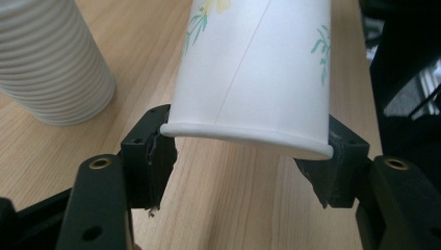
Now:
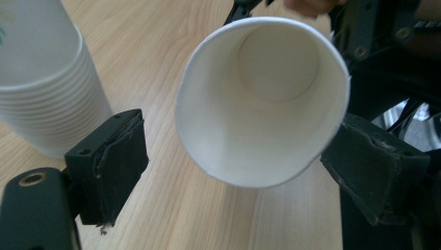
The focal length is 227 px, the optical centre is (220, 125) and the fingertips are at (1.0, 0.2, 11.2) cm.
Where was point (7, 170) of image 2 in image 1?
[8, 138]
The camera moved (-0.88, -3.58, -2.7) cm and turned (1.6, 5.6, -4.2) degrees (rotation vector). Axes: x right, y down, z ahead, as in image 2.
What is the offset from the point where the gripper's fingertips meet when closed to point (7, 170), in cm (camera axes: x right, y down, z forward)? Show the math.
Same point in image 1: (8, 138)
Lens distortion: small
Corrected for the turn = (8, 138) rotated by (-1.6, -5.6, 4.2) degrees = (-39, 128)
Disparity in x = -39 − 7 = -46 px
Pixels from centre = -39 − 220 = -259 px
Depth = (focal length × move right − pixels from centre × move ahead) ÷ disparity = (227 × (-0.88) − (-259) × (-2.7)) ÷ (-46) = (-199.76 − 699.3) ÷ (-46) = -899.06 ÷ (-46) = 19.5 cm
Right of the camera ≈ -18.5 cm
Down from the camera ≈ 3.9 cm
Offset = (right, down, depth) − fingertips = (-18.5, 3.9, 19.5) − (1.0, 0.2, 11.2) = (-19.5, 3.7, 8.3) cm
Would the fingertips close on that exact spot? no
